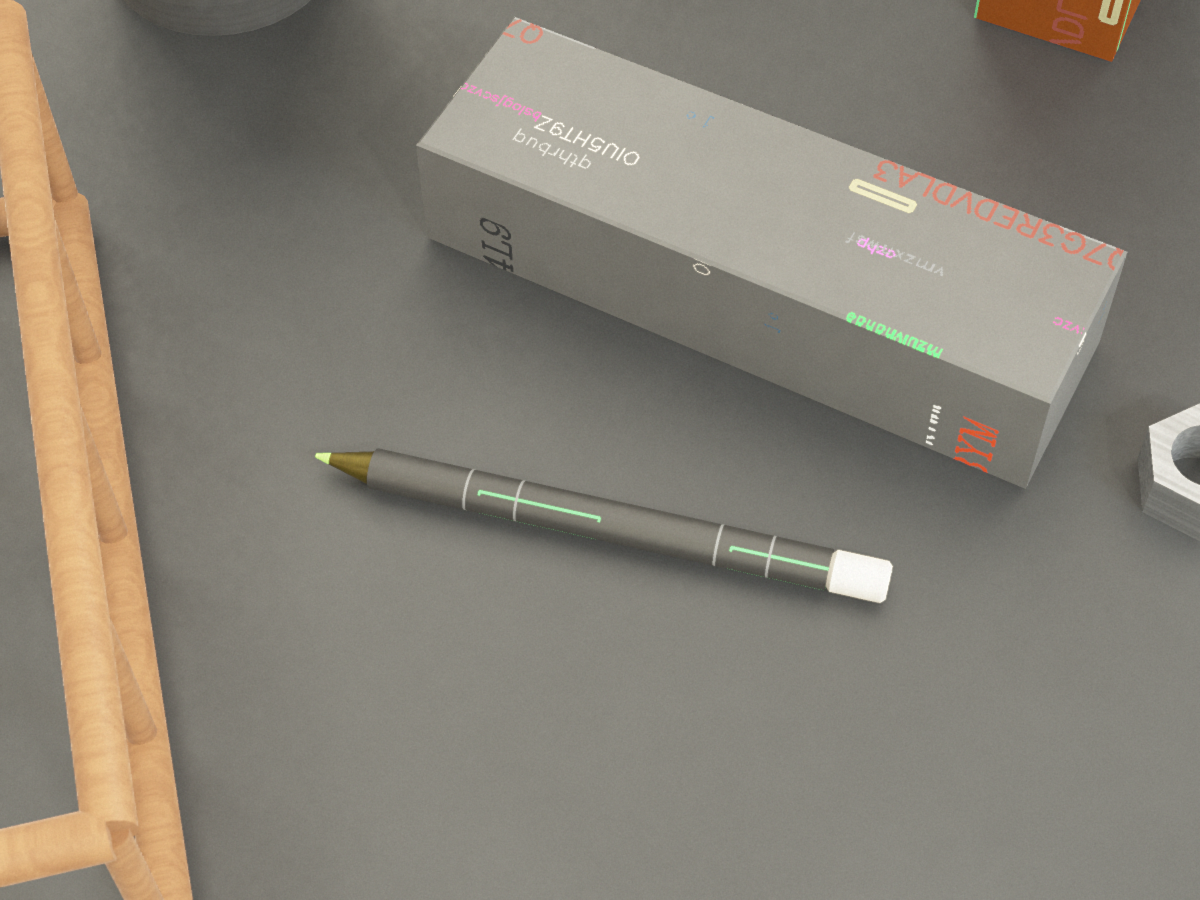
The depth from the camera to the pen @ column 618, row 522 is 48.1 centimetres.
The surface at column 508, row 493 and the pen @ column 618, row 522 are 2.6 centimetres apart.
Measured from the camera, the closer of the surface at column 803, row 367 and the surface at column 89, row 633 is the surface at column 89, row 633.
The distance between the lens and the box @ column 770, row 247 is 48.9 centimetres.
